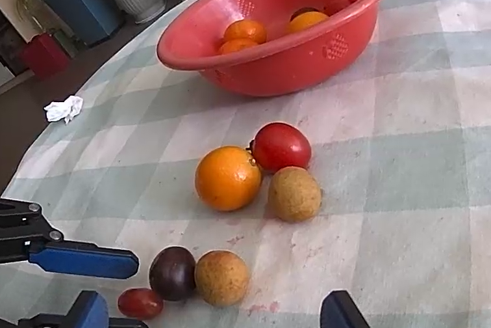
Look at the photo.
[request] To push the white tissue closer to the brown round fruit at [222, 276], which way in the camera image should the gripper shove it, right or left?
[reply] right
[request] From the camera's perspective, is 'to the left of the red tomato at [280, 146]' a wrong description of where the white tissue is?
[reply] no
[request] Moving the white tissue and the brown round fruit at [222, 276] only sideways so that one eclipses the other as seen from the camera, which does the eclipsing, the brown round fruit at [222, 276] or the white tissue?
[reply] the brown round fruit
